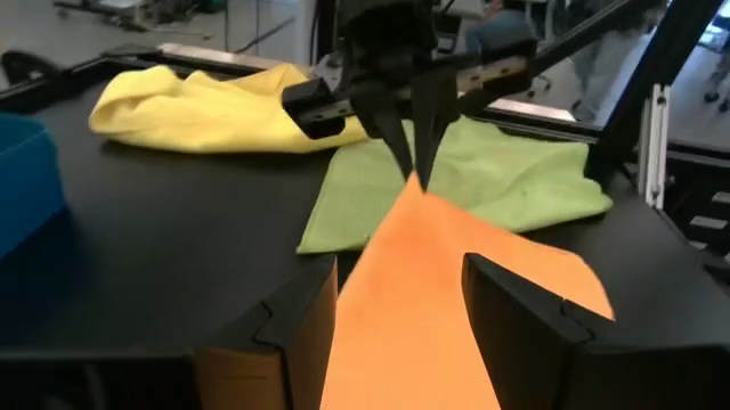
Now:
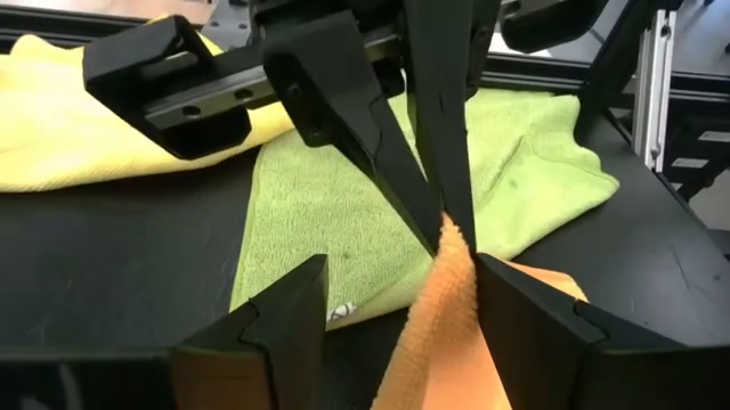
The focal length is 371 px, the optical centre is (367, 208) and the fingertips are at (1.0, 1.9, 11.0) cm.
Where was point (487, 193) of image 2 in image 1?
[502, 195]
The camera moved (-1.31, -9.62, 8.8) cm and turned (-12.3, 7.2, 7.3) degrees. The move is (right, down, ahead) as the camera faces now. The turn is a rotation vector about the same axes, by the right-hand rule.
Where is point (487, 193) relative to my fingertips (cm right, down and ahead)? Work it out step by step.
Same point in image 1: (502, 195)
Lens distortion: small
Corrected for the turn = (502, 195) rotated by (12.3, -7.2, -7.3) degrees = (447, 101)
Parallax in y = 101 − 193 = -92 px
Pixels from centre = 101 − 208 = -107 px
Depth = (focal length × move down − pixels from centre × move ahead) / parallax = (371 × (-9.62) − (-107) × 8.8) / (-92) = (-3569.02 − (-941.6)) / (-92) = -2627.42 / (-92) = 28.6 cm
Right of the camera = (x − centre x) × depth / focal length = (487 − 367) × 28.6 / 371 = 9.3 cm
Down from the camera = (y − centre y) × depth / focal length = (193 − 208) × 28.6 / 371 = -1.2 cm
From the fingertips = (right, down, depth) − fingertips = (9.3, -1.2, 28.6) − (1.0, 1.9, 11.0) = (8.3, -3.1, 17.6) cm
Would the fingertips close on that exact spot? no
